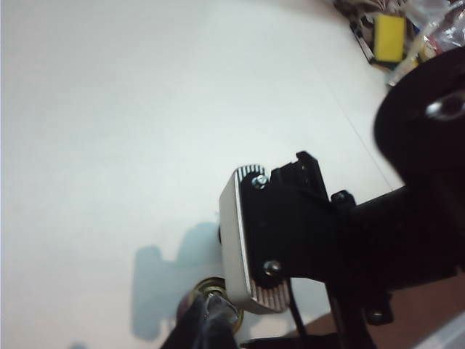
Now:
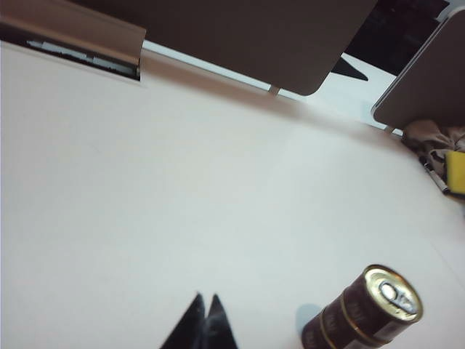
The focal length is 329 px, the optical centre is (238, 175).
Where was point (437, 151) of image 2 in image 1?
[367, 16]
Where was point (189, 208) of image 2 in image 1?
[94, 119]
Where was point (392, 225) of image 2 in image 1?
[312, 104]
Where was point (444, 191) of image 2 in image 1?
[370, 60]
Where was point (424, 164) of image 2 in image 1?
[354, 31]
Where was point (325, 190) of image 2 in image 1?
[246, 76]
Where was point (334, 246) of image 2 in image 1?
[252, 136]
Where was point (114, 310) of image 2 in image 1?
[28, 235]
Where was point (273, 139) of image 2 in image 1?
[188, 20]
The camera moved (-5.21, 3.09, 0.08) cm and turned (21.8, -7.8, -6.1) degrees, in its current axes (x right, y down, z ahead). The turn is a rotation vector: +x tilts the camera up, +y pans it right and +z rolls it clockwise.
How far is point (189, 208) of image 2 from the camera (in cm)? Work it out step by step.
Same point in image 1: (94, 119)
Lens distortion: small
Without the rotation = (94, 119) rotated by (-21.8, 7.8, 6.1) degrees = (145, 233)
Parallax in x = 145 - 189 = -44 px
Pixels from centre = 145 - 238 = -93 px
Depth = (focal length * move right - pixels from centre * move ahead) / parallax = (329 * (-5.21) - (-93) * 0.08) / (-44) = (-1714.09 - (-7.44)) / (-44) = -1706.65 / (-44) = 38.8 cm
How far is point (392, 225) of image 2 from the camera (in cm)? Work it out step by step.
Same point in image 1: (312, 104)
Lens distortion: small
Without the rotation = (312, 104) rotated by (-21.8, 7.8, 6.1) degrees = (362, 242)
Parallax in x = 362 - 392 = -30 px
Pixels from centre = 362 - 238 = 124 px
Depth = (focal length * move right - pixels from centre * move ahead) / parallax = (329 * (-5.21) - 124 * 0.08) / (-30) = (-1714.09 - 9.92) / (-30) = -1724.01 / (-30) = 57.5 cm
